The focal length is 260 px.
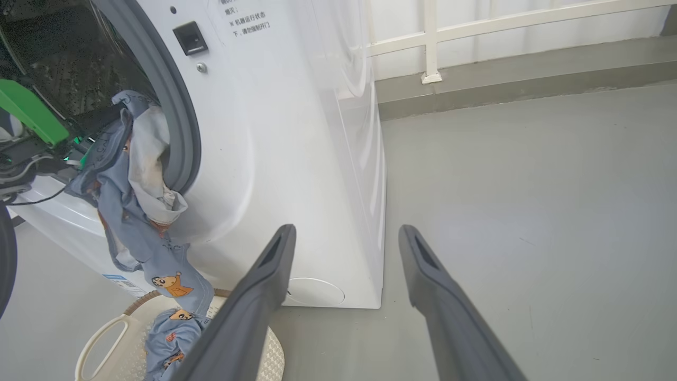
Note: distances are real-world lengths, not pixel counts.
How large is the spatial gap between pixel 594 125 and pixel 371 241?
764mm

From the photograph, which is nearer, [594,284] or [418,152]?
[594,284]

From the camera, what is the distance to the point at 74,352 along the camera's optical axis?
1.779ft

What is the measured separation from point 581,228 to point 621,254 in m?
0.071

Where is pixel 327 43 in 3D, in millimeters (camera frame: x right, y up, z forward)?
(-10, 128, 223)

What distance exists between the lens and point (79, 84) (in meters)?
0.459

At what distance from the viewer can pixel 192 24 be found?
194mm

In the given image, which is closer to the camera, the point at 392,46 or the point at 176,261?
the point at 176,261

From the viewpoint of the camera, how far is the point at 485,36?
3.001 feet

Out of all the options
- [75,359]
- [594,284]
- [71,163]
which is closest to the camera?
[71,163]

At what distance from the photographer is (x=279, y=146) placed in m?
0.238

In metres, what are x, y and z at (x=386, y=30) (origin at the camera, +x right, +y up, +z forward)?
(0.163, 0.540, 0.865)

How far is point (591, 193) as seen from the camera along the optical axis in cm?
52.6

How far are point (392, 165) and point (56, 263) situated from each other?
117.8 cm

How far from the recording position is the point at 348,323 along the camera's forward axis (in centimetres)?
45.3

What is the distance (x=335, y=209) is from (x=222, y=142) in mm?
138

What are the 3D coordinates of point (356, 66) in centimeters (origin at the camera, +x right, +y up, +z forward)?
(2.5, 17.2, 35.8)

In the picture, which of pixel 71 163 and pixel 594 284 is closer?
pixel 71 163

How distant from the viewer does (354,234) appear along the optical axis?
0.306m

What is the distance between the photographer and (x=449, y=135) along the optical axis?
807 millimetres

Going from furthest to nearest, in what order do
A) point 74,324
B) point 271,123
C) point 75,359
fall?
point 74,324 > point 75,359 > point 271,123

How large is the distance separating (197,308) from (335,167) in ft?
0.945

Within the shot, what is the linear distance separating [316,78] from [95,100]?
548mm
